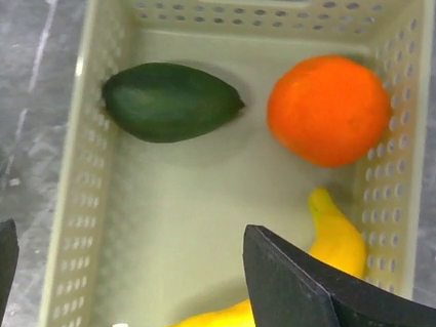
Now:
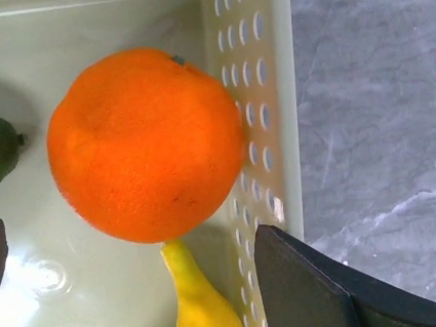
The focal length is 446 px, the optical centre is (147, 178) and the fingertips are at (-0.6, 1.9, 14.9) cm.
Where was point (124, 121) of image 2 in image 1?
[322, 84]
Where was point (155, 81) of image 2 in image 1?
[347, 65]
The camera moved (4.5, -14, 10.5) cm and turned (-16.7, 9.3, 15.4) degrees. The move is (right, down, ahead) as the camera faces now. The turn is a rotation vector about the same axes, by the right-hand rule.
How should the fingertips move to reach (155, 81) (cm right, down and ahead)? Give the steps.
Match in image 1: (347, 65)
Lens distortion: small
Without the rotation = (347, 65) rotated by (16.7, -9.3, -15.4) degrees = (230, -123)
Disparity in y = -123 - 81 = -204 px
Pixels from centre = -123 - 178 = -301 px
Depth = (focal length * move down - pixels from centre * move ahead) / disparity = (446 * (-14) - (-301) * 10.5) / (-204) = (-6244 - (-3160.5)) / (-204) = -3083.5 / (-204) = 15.1 cm
Right of the camera = (x - centre x) * depth / focal length = (155 - 147) * 15.1 / 446 = 0.3 cm
Down from the camera = (y - centre y) * depth / focal length = (81 - 178) * 15.1 / 446 = -3.3 cm
From the fingertips = (right, down, depth) - fingertips = (0.3, -3.3, 15.1) - (-0.6, 1.9, 14.9) = (0.9, -5.2, 0.2) cm
If I closed now, would that point be between the fingertips? no
